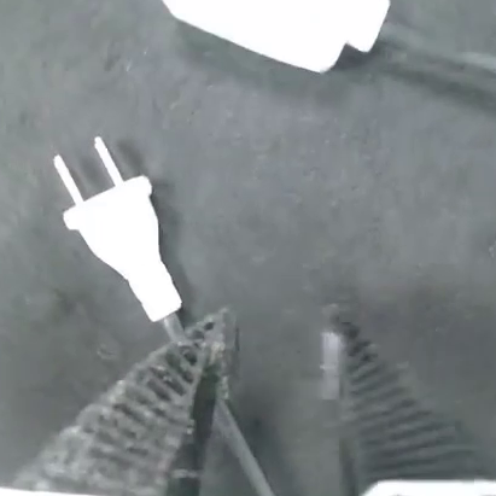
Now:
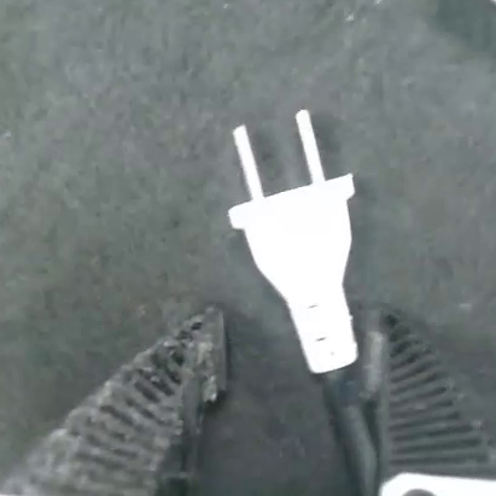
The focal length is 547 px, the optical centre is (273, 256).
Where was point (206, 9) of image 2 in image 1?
[29, 77]
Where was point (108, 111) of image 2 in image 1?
out of view
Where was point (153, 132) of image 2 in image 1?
[10, 171]
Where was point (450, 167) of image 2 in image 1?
[223, 159]
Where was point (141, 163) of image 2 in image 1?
[6, 194]
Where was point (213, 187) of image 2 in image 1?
[59, 203]
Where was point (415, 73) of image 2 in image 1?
[183, 96]
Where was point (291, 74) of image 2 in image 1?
[97, 112]
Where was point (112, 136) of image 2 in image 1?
out of view
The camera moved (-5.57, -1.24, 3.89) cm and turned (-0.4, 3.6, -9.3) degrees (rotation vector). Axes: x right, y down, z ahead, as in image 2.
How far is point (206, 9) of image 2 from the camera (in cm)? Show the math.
Same point in image 1: (29, 77)
Lens distortion: small
Corrected for the turn = (29, 77) rotated by (0.4, -3.6, 9.3) degrees = (20, 26)
Disparity in x = 20 − 206 = -186 px
Pixels from centre = 20 − 273 = -253 px
Depth = (focal length × move right − pixels from centre × move ahead) ÷ disparity = (547 × (-5.57) − (-253) × 3.89) ÷ (-186) = (-3046.79 − (-984.17)) ÷ (-186) = -2062.62 ÷ (-186) = 11.1 cm
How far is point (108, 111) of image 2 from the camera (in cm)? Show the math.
Same point in image 1: out of view, so can't triangulate
Depth by eye ≈ 11.5 cm
